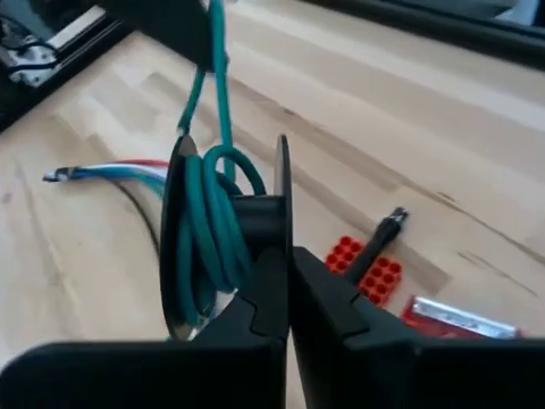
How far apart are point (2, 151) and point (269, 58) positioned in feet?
1.276

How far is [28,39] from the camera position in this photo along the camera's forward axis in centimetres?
60.3

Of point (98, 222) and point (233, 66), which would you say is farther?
point (233, 66)

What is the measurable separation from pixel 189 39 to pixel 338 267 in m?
0.167

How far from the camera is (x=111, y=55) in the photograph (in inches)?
21.38

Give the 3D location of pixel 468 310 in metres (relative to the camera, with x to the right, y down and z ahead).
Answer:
(0.116, 0.063, 0.225)

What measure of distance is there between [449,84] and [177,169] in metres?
0.289

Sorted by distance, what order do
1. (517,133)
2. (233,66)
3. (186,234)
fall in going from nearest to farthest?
(186,234), (517,133), (233,66)

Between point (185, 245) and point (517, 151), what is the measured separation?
26.2 centimetres

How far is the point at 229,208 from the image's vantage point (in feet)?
0.377

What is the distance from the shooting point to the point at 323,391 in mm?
70

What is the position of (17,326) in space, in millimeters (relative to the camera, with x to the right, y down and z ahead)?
(-228, 109, 314)

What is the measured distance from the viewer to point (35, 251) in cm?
36.0

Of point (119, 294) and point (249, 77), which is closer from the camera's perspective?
point (119, 294)

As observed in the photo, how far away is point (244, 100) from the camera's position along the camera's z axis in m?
0.392

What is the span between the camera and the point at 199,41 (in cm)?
16.7

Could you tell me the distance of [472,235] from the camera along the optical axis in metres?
0.248
